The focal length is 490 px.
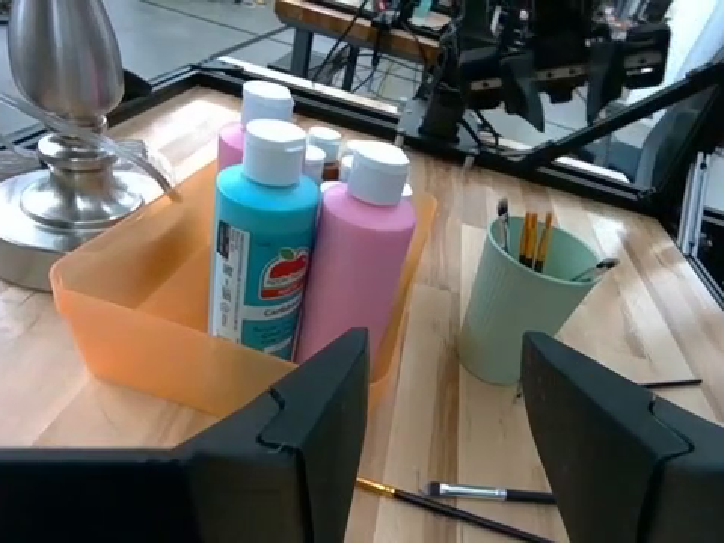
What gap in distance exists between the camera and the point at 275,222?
0.244 m

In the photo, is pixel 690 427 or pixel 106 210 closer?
pixel 690 427

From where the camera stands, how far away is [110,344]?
0.275 meters

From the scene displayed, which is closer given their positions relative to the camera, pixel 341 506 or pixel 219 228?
pixel 341 506

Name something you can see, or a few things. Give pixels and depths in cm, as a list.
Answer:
- tray (144, 325): 25.5 cm

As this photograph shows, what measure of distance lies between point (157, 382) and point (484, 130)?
0.661 meters

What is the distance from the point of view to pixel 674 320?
19.38 inches

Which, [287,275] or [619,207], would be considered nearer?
[287,275]

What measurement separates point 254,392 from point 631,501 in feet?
0.747

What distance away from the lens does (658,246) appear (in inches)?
25.29

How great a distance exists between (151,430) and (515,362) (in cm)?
23.7

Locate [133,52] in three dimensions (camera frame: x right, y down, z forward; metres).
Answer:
(-1.503, -1.453, 3.357)

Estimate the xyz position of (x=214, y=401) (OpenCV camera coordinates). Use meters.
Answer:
(-0.083, 0.074, 0.284)

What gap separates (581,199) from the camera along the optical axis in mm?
728

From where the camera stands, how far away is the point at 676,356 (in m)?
0.438

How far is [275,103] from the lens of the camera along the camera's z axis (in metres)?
0.275

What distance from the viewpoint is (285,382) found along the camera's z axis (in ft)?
0.264

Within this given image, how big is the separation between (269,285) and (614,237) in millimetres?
540
